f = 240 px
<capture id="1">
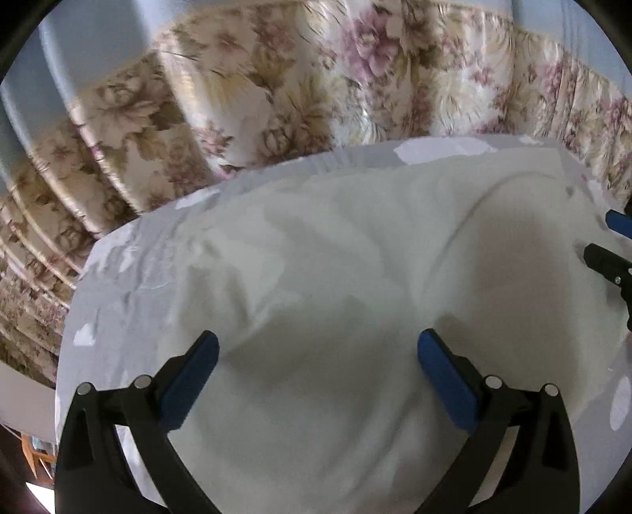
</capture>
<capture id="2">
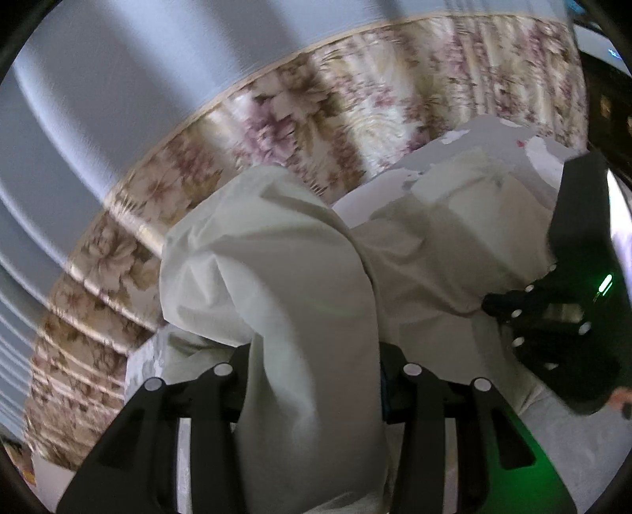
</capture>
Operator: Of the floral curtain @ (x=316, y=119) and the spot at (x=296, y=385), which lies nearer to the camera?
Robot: spot at (x=296, y=385)
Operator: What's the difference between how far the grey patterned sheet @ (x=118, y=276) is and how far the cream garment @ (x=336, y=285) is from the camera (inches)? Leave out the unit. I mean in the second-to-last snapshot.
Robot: 5
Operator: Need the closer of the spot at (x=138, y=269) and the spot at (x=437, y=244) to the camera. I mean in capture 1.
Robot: spot at (x=437, y=244)
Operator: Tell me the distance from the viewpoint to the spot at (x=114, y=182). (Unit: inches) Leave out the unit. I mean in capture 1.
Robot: 11
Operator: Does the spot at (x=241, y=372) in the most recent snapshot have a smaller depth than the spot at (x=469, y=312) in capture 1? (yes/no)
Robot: yes
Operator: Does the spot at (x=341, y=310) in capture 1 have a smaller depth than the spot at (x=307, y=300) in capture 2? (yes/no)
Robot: no
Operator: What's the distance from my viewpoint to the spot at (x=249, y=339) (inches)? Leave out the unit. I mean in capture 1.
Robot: 5
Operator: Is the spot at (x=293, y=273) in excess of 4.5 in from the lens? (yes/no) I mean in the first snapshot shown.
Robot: yes
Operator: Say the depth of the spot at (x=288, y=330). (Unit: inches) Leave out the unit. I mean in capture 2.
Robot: 4
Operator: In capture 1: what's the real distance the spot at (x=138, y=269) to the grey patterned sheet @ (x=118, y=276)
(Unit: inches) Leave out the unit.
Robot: 2
